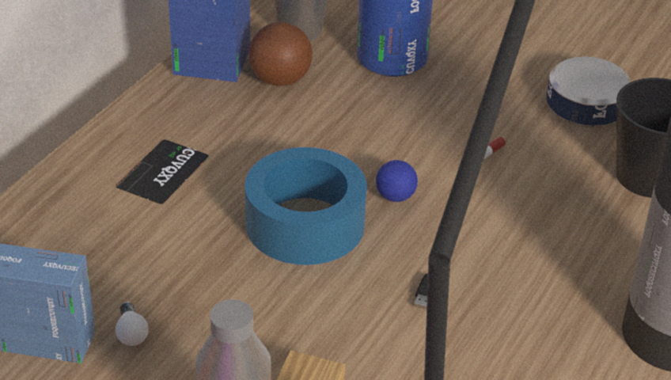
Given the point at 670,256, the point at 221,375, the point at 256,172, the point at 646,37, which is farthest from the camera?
the point at 646,37

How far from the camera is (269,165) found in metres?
1.220

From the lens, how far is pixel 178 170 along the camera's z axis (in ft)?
4.218

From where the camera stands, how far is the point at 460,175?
73.0 centimetres

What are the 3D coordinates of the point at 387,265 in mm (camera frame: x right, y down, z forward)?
(47, 68, 1191)

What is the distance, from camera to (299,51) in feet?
4.464

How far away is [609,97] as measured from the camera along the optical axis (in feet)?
4.395

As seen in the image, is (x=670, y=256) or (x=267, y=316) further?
(x=267, y=316)

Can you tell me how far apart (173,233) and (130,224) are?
4.3cm

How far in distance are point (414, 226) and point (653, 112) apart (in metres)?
0.269

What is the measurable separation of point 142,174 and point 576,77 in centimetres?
45.5

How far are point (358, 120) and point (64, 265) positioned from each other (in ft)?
1.346

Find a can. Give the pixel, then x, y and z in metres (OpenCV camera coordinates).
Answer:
(585, 91), at (0.255, -0.100, 1.347)

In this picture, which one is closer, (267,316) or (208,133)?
(267,316)

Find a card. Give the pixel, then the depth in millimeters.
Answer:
[162,171], 1284 millimeters

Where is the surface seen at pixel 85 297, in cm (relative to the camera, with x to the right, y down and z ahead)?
(-20.3, 8.7, 107.4)

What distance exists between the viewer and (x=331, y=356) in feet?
3.619

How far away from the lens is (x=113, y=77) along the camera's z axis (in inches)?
59.54

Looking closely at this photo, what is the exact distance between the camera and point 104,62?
4.876ft
